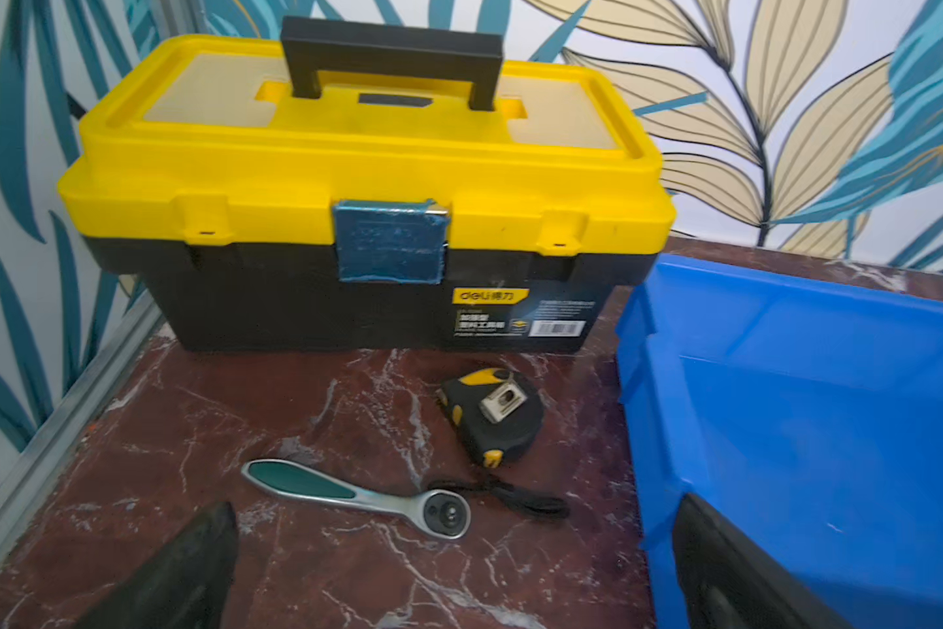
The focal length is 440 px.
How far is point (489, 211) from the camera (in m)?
0.26
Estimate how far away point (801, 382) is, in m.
0.38
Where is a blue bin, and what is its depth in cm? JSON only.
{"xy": [871, 422], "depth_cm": 35.9}
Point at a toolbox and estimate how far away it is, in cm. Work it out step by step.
Position in the image: (374, 186)
Edges: (60, 183), (660, 185)
Span in pixels = √((660 - 60)² + (185 - 183)²) = 600 px
Physical span ≈ 33.9 cm
Distance = focal length × physical span / span in pixels = 440 × 33.9 / 600 = 24.9 cm
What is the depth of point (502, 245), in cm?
27.0
